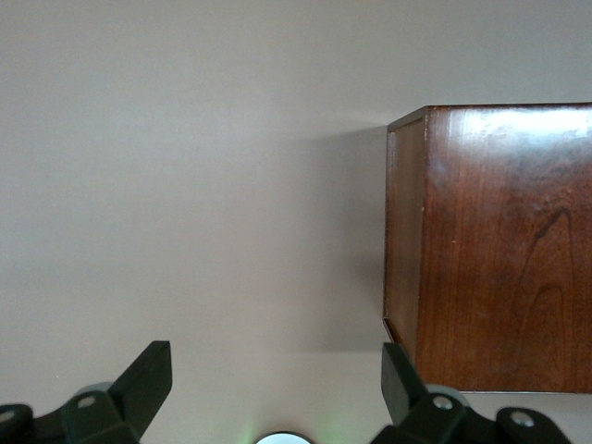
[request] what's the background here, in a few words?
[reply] plain off-white surface
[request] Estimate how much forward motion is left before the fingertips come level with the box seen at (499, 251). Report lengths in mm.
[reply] 246
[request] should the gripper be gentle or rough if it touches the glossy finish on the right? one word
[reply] gentle
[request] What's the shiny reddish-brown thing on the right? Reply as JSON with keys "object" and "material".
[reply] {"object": "box or cabinet", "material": "wood"}
